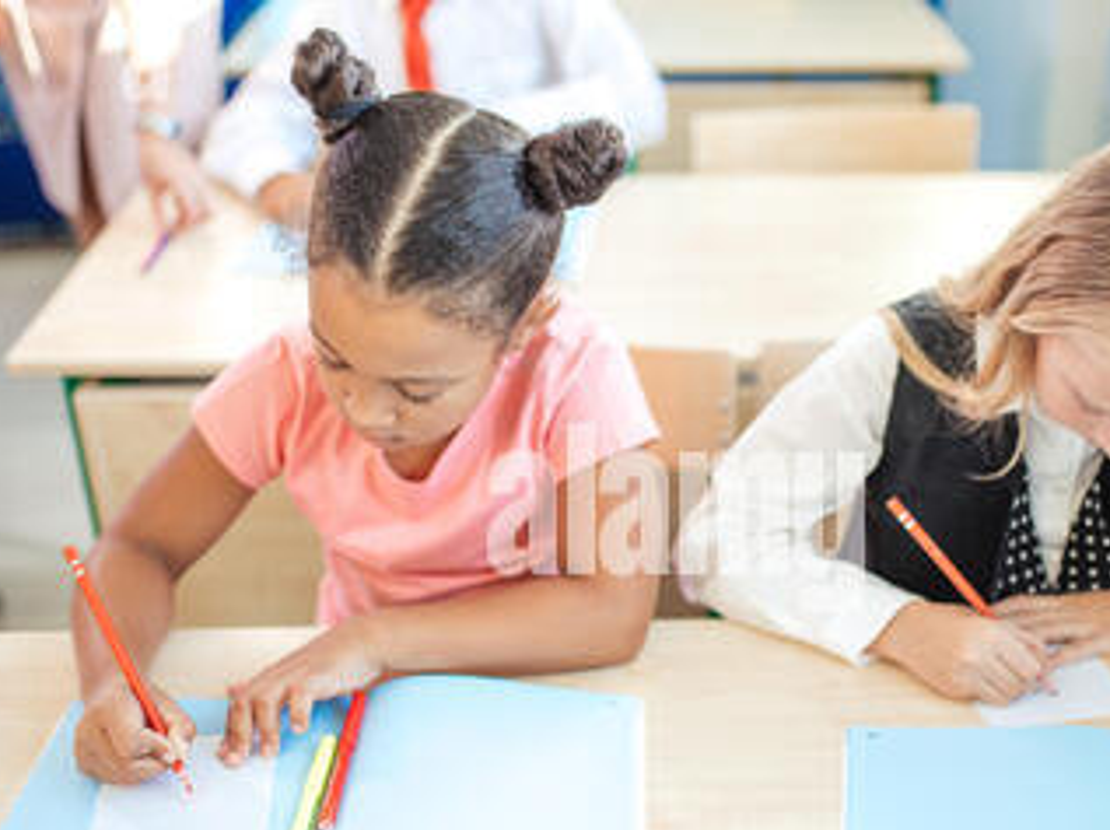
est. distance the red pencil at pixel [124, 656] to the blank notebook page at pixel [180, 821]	99 mm
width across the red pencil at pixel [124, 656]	6 mm
